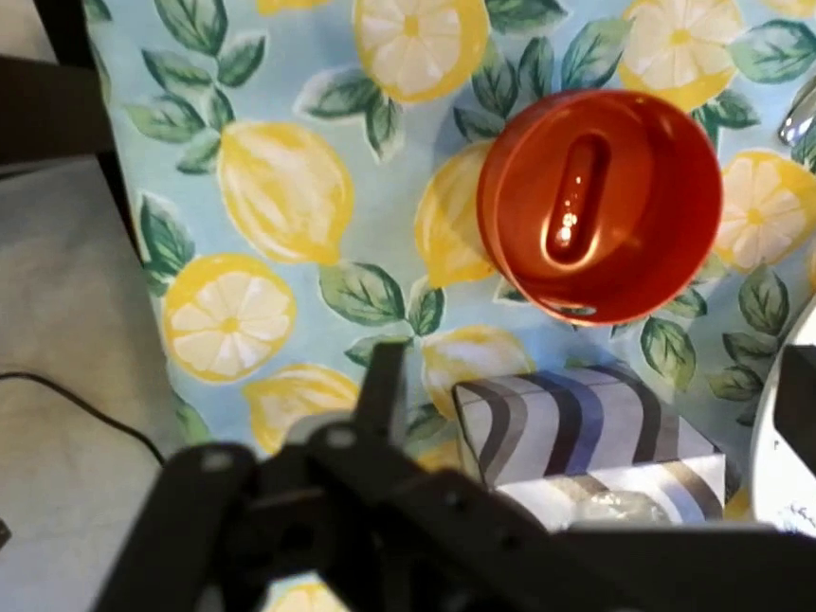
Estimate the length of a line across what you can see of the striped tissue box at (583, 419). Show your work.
Real size ≈ 11.1 cm
Endpoints: (463, 437), (667, 407)
Size in the image = √((667 − 463)² + (437 − 407)²) = 206 px
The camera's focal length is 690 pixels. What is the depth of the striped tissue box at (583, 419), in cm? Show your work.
Depth = focal length × real size / size in the image = 690 × 11.1 / 206 = 37.2 cm
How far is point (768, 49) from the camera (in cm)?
41.2
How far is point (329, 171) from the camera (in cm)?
39.3
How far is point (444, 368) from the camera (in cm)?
42.9
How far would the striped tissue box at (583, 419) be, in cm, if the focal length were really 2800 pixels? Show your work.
Depth = focal length × real size / size in the image = 2800 × 11.1 / 206 = 150.9 cm
